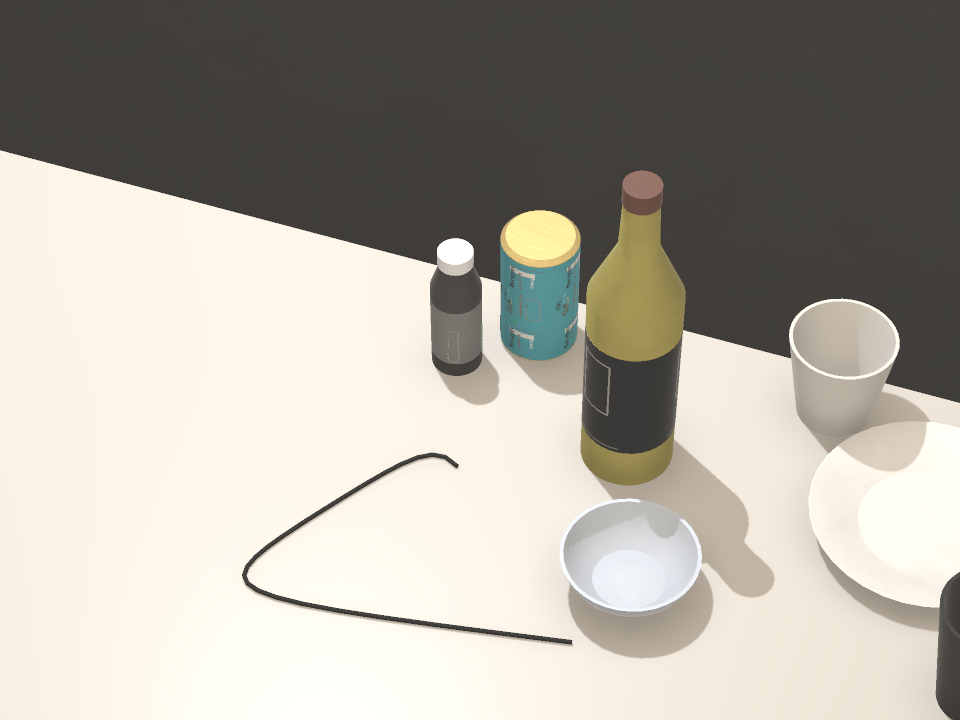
- Pick the farther one: point (778, 340) or the can @ (539, 285).
- Point (778, 340)
- Pick the farther one: the bottle @ (633, 346) or point (798, 89).
- Point (798, 89)
- Pick the farther one: point (365, 554) or point (330, 66).
- Point (330, 66)
